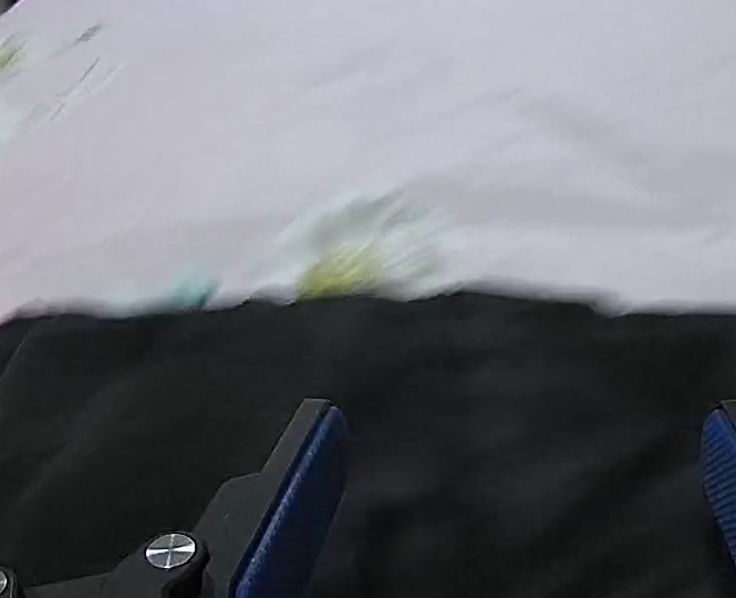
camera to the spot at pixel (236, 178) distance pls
approx. 40.7cm
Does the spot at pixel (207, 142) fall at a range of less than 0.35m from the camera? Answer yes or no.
no
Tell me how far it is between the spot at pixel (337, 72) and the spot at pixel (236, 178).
approx. 11.0cm
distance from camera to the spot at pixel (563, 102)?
approx. 34.9cm
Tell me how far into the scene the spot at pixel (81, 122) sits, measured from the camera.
approx. 53.7cm
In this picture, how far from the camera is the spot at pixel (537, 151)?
approx. 33.1cm
